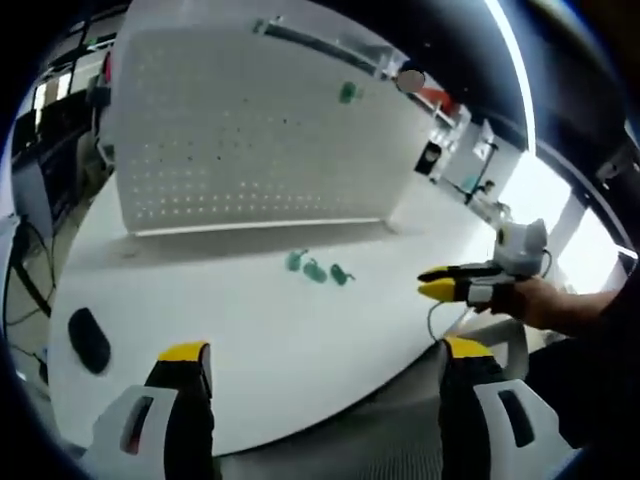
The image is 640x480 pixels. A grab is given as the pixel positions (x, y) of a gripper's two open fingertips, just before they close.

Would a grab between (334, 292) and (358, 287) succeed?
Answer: No

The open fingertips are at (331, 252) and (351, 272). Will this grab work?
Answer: No

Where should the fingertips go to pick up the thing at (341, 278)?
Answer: [[327, 264], [349, 287]]

